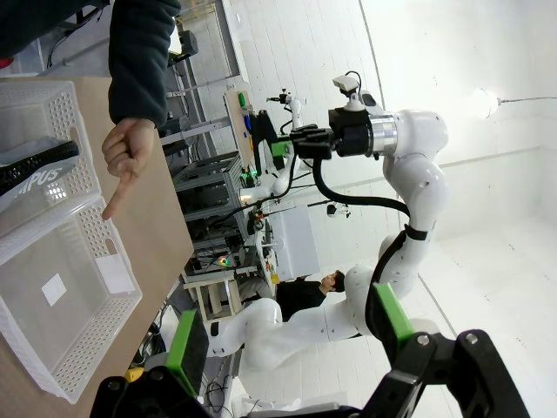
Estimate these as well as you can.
Question: I need to know which is nearer the camera, the point at x=491, y=241 or the point at x=412, y=116.
a: the point at x=412, y=116 b: the point at x=491, y=241
Answer: a

Question: what is distance of the point at x=550, y=273 to the camera
a: 5.16 meters b: 2.38 meters
Answer: b

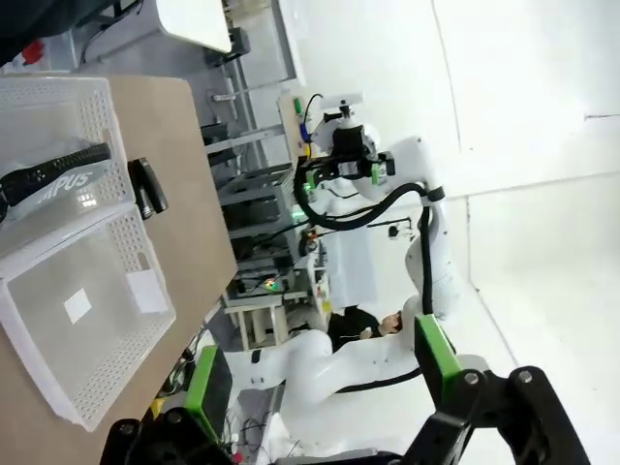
Question: I need to know which is nearer the camera, the point at x=582, y=246 or the point at x=539, y=354.
a: the point at x=582, y=246 b: the point at x=539, y=354
Answer: b

Question: what is distance of the point at x=219, y=370 to the camera
a: 0.13 meters b: 0.05 meters c: 0.08 meters d: 0.20 meters
Answer: a

